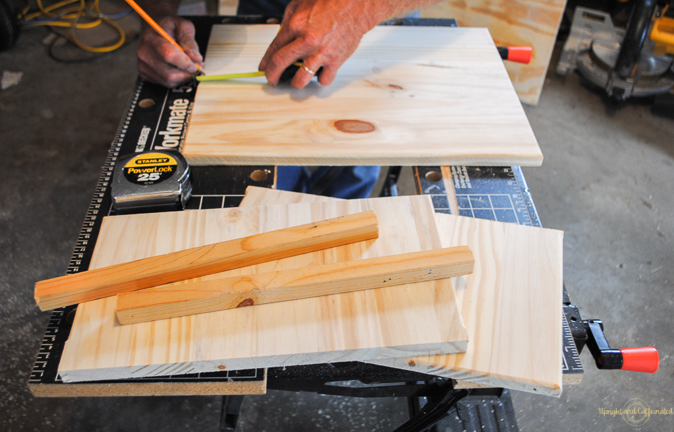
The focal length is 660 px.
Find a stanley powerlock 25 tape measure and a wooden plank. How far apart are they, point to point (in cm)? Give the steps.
Stanley powerlock 25 tape measure: pixel (151, 181), depth ≈ 69.8 cm
Wooden plank: pixel (271, 321), depth ≈ 57.5 cm
Gap across the image ≈ 18.8 cm
Depth gap = 69.8 − 57.5 = 12.3 cm
Straight-line distance = √(gap across the image² + depth gap²) = √(18.8² + 12.3²) = 22.5 cm
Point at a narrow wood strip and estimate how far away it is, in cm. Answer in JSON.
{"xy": [292, 284], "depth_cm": 57.2}
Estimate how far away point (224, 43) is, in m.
0.932
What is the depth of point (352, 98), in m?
0.825
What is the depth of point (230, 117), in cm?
79.5
